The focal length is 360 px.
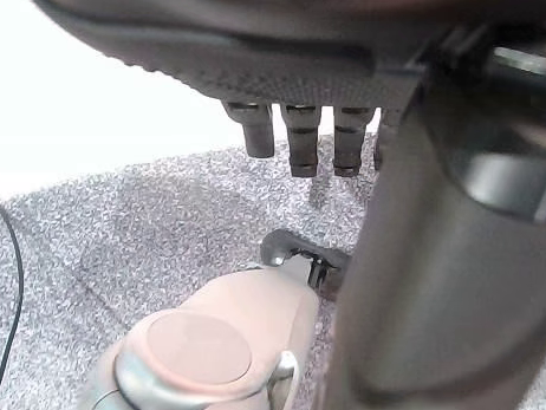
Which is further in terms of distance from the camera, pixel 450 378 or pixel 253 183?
pixel 253 183

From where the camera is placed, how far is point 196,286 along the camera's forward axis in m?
0.533

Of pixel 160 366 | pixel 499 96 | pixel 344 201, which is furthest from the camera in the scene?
pixel 344 201

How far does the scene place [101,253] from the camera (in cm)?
53.5

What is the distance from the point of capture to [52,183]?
531 mm

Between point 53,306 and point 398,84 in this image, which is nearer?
point 398,84

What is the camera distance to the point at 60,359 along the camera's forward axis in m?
0.547

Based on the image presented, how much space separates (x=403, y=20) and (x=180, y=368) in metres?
0.191

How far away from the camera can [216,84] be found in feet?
0.271

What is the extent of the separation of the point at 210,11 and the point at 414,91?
0.121 ft

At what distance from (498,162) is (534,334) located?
0.102 ft

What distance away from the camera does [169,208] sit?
52.6cm

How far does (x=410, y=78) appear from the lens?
2.42 inches

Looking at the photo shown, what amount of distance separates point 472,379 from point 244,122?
134 mm

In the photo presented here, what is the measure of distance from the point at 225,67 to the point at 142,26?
0.016 m

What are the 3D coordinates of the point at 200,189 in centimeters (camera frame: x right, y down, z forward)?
(-10.1, -2.2, 52.1)

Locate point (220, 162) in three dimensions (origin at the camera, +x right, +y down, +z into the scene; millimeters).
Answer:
(-73, -59, 514)

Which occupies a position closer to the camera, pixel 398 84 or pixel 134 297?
pixel 398 84

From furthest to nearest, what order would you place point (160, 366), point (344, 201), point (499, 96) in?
point (344, 201) → point (160, 366) → point (499, 96)

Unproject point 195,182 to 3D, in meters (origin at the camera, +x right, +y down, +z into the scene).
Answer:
(-0.107, -0.031, 0.520)

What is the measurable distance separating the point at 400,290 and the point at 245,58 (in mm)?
48

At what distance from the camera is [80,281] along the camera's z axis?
0.538 m

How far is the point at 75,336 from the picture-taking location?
544 mm
